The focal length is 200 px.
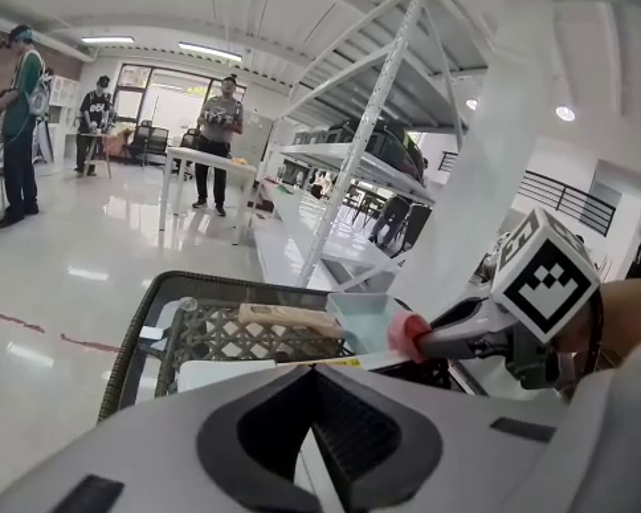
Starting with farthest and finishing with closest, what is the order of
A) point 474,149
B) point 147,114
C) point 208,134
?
1. point 147,114
2. point 208,134
3. point 474,149

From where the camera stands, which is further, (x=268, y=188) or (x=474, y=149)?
(x=268, y=188)

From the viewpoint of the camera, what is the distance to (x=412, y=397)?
0.202ft

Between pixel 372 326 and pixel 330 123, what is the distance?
1.976 metres

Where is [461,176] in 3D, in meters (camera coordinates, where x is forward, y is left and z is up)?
(0.719, -0.590, 0.336)

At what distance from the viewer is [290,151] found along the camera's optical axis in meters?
1.364

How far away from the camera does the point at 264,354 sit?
0.267 meters

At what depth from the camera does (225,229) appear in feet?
7.160

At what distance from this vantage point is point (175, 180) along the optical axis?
3.141m

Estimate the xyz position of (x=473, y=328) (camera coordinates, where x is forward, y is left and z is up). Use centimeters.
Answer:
(16.0, -14.7, -6.7)

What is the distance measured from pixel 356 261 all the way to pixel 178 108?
558.7cm

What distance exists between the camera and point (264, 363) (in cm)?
15.4

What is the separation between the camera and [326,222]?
0.718 metres

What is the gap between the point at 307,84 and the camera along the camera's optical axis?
6.118ft

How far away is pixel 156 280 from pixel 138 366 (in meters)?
0.161

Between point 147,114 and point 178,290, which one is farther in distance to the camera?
point 147,114

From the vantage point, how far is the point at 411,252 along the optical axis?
0.884 m

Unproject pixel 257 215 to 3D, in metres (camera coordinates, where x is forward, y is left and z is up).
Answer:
(2.637, 0.856, 0.569)

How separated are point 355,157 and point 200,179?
262.3 cm

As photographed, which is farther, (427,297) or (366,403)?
(427,297)

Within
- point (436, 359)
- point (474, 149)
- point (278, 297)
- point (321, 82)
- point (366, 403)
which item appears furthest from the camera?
point (321, 82)

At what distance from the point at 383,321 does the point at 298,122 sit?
242.4cm

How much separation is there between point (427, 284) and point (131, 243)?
2.127 m
